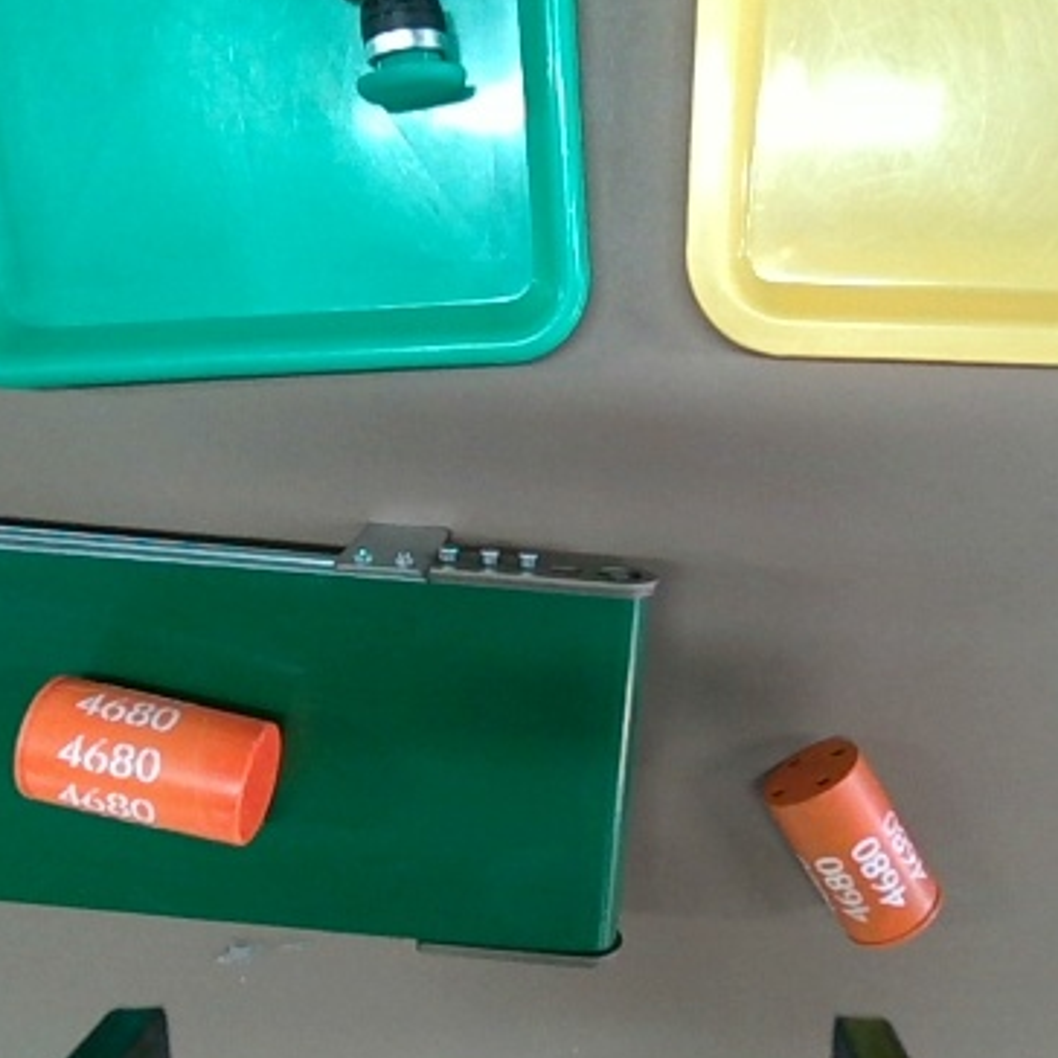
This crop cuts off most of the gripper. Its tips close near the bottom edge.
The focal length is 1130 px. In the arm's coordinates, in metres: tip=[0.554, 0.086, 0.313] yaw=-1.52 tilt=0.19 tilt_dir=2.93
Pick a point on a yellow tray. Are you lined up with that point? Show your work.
Yellow tray: at (931, 178)
Where the gripper would land: (583, 593)
Offset right in the image ≈ 0.127 m
Offset up in the image ≈ 0.143 m
Image right, in the arm's axes = (cos(yaw), sin(yaw)) = (cos(-1.52), sin(-1.52)) = (0.051, -0.999)
Image up, in the arm's axes = (-sin(yaw), cos(yaw)) = (0.999, 0.051)
Move = offset right × image right + offset up × image up = 0.127 × (0.051, -0.999) + 0.143 × (0.999, 0.051) = (0.149, -0.120) m
New position = tip + move = (0.554, 0.086) + (0.149, -0.120) = (0.703, -0.034) m
Length of the move = √(0.149² + (-0.120)²) = 0.191 m
Lined up (within 0.02 m)? 0.191 ≥ 0.02, so no
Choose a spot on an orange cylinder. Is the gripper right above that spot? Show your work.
Orange cylinder: at (103, 748)
Where the gripper would land: (583, 593)
Offset right in the image ≈ -0.173 m
Offset up in the image ≈ -0.052 m
Image right, in the arm's axes = (cos(yaw), sin(yaw)) = (cos(-1.52), sin(-1.52)) = (0.051, -0.999)
Image up, in the arm's axes = (-sin(yaw), cos(yaw)) = (0.999, 0.051)
Move = offset right × image right + offset up × image up = -0.173 × (0.051, -0.999) + (-0.052) × (0.999, 0.051) = (-0.061, 0.170) m
New position = tip + move = (0.554, 0.086) + (-0.061, 0.170) = (0.493, 0.256) m
Length of the move = √((-0.061)² + 0.170²) = 0.181 m
Lined up (within 0.02 m)? 0.181 ≥ 0.02, so no
